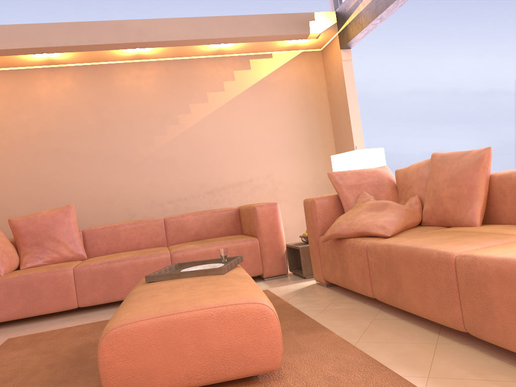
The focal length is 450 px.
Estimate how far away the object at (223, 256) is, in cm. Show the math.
Opposite edges: (223, 248), (223, 263)
True size ~ 8.9 cm
Apparent size = 263 - 248 = 15 px
Depth = focal length * true size / apparent size = 450 * 8.9 / 15 = 267.0 cm
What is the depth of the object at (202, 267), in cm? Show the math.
Opposite edges: (182, 269), (224, 264)
True size ~ 23.0 cm
Apparent size = sqrt((224 - 182)**2 + (269 - 264)**2) = 42 px
Depth = focal length * true size / apparent size = 450 * 23.0 / 42 = 246.4 cm
